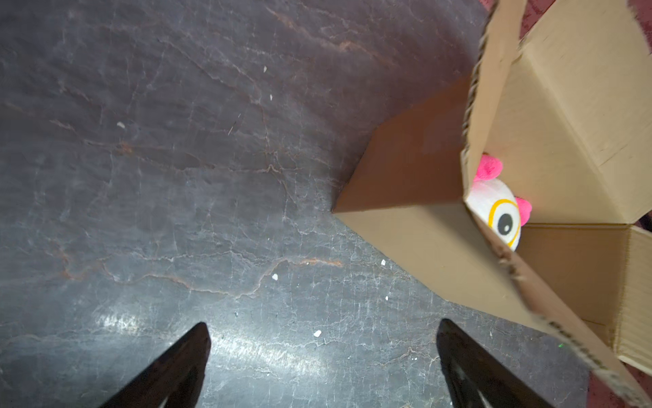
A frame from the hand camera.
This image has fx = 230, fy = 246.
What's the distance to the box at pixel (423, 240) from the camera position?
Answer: The depth is 0.196 metres.
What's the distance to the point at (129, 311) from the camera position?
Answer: The depth is 0.192 metres.
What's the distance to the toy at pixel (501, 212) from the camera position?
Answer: The depth is 0.246 metres.
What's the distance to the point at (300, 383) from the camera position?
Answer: The depth is 0.248 metres.
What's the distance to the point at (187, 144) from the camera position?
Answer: The depth is 0.218 metres.
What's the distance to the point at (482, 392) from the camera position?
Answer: The depth is 0.069 metres.
